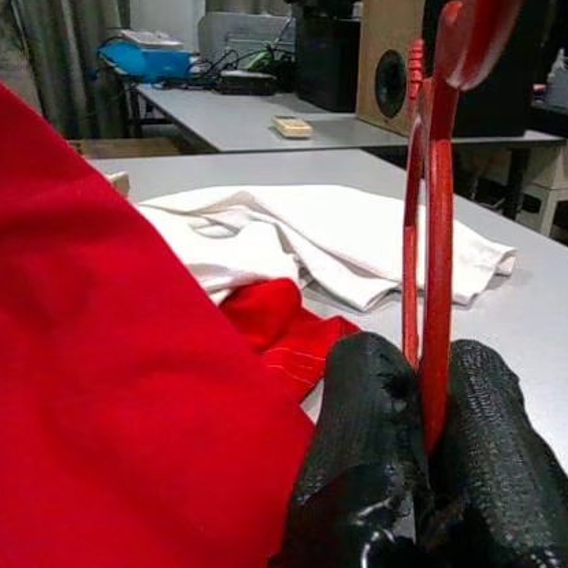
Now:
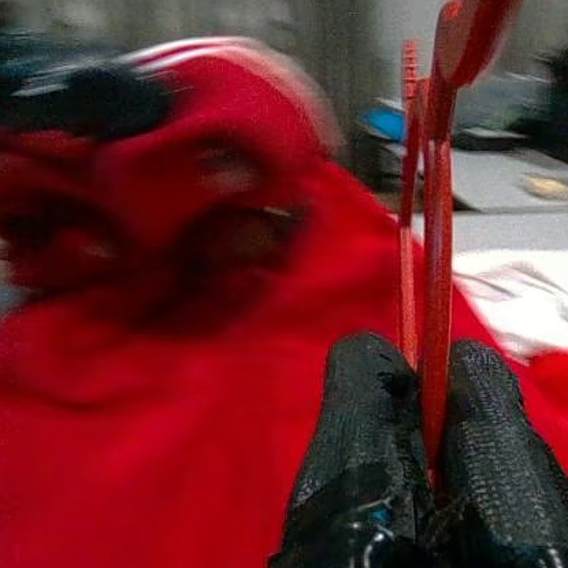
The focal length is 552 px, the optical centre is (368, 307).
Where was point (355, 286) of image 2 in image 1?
[7, 218]
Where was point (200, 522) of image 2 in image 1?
out of view
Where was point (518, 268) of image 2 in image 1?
[243, 203]
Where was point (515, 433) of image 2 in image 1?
on the gripper
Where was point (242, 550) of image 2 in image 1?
out of view
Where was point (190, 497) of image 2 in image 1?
out of view
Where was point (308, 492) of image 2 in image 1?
on the gripper
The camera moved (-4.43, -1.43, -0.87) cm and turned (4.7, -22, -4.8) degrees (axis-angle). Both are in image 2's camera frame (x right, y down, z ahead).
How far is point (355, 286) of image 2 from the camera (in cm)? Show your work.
Same point in image 1: (7, 218)
Lens distortion: small
With the camera's turn undone = (7, 218) rotated by (-4.7, 22, 4.8) degrees = (266, 257)
Parallax in x = 266 − 355 = -89 px
Pixels from centre = 266 − 368 = -102 px
Depth = (focal length × move right − pixels from centre × move ahead) / parallax = (552 × (-4.43) − (-102) × (-0.87)) / (-89) = (-2445.36 − 88.74) / (-89) = -2534.1 / (-89) = 28.5 cm
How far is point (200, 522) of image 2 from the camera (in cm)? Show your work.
Same point in image 1: out of view, so can't triangulate
Depth by eye ≈ 17.6 cm
